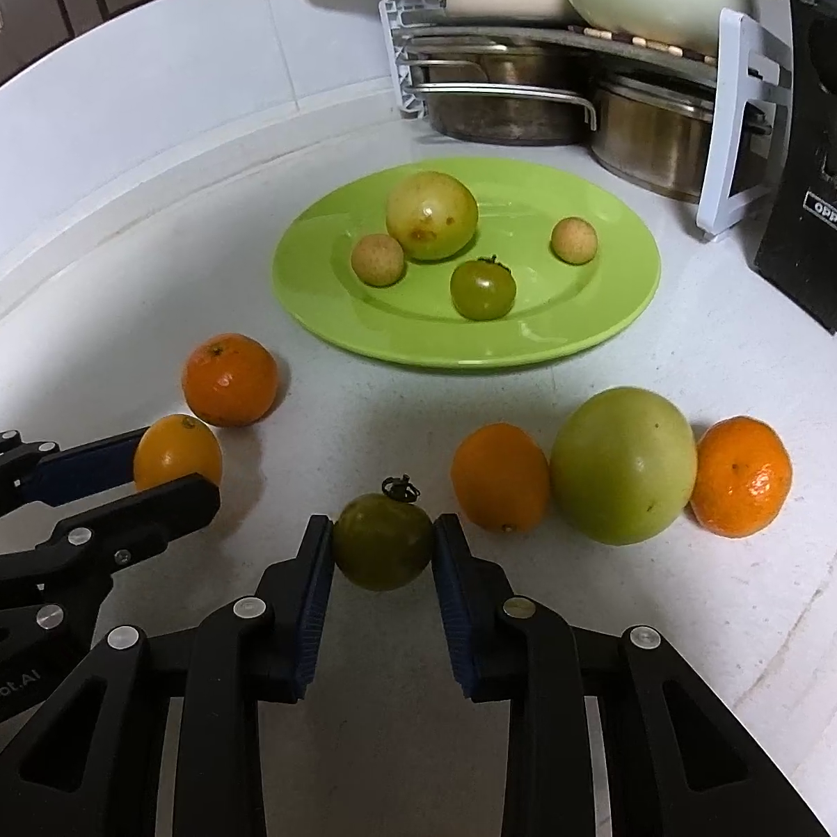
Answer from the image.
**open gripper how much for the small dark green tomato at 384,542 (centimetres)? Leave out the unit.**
2.8

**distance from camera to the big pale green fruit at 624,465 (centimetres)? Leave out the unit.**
10.4

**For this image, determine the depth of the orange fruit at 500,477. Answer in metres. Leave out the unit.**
0.123

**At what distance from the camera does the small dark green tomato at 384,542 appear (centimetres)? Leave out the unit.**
10.8

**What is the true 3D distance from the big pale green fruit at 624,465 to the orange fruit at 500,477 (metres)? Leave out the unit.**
0.037

